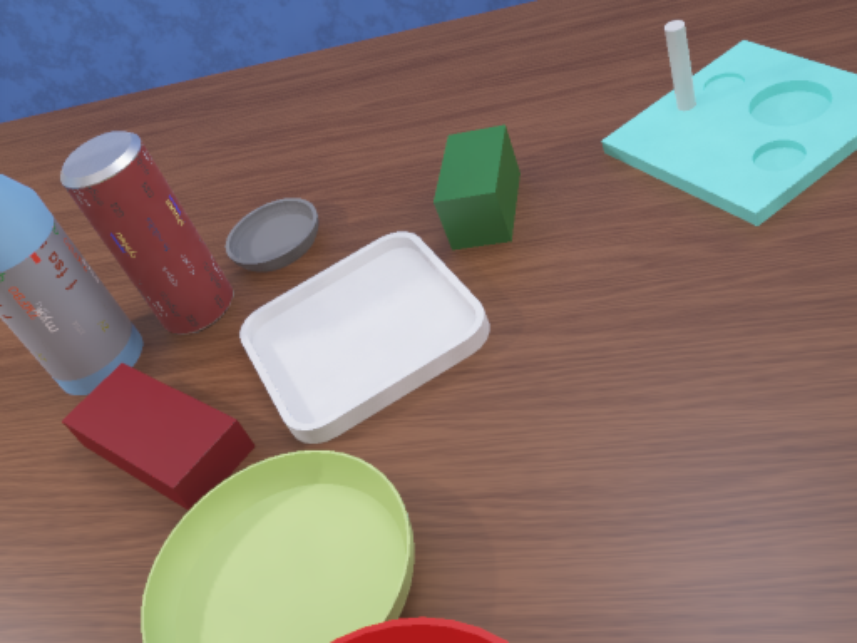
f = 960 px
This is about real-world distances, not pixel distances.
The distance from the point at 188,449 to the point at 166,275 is 5.1 inches.
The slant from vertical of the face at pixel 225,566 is 90°.
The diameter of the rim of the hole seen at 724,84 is 1.1 inches.
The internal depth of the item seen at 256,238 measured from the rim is 0.4 inches.
